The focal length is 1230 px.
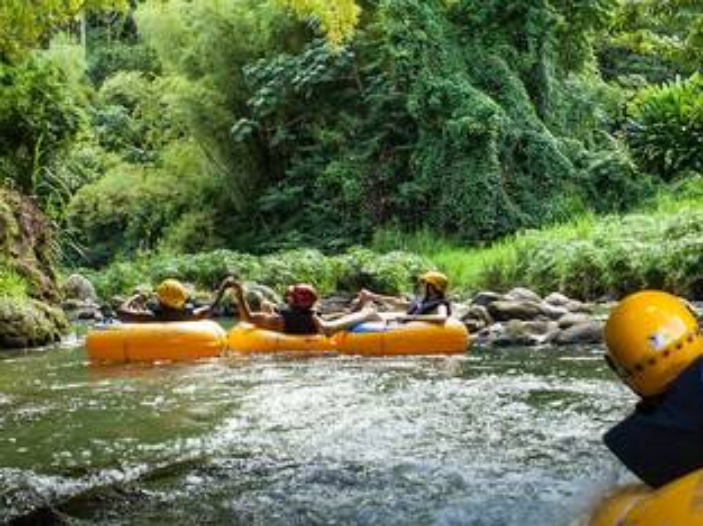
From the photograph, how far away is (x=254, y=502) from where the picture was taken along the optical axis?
4.32 metres

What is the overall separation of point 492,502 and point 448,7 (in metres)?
19.5

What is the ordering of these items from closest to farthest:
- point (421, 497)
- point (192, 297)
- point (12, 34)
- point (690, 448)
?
point (690, 448) → point (421, 497) → point (12, 34) → point (192, 297)

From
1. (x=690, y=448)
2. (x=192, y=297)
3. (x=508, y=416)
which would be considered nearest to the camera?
(x=690, y=448)

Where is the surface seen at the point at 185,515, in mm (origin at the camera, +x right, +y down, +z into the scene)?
(-522, 794, 4081)

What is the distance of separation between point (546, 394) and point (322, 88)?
17161mm

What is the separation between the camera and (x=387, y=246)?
889 inches

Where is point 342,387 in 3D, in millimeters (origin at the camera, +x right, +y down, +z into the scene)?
(-50, 808, 8250)

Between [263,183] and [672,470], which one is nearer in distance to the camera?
[672,470]

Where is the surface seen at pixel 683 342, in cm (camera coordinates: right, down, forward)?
(90, 22, 332)

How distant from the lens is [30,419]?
6444mm

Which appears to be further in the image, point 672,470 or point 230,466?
point 230,466

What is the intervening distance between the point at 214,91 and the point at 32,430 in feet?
64.8

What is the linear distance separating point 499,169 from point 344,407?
15.7 metres

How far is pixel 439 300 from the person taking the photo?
11796 mm

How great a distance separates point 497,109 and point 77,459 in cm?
1750

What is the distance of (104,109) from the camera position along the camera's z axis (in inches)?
1149

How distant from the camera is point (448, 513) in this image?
161 inches

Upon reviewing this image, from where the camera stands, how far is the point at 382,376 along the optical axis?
903 centimetres

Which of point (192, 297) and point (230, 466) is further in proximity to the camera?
point (192, 297)

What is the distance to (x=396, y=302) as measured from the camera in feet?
43.8

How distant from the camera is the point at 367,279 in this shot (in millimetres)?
19581

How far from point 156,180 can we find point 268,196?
2.50 meters
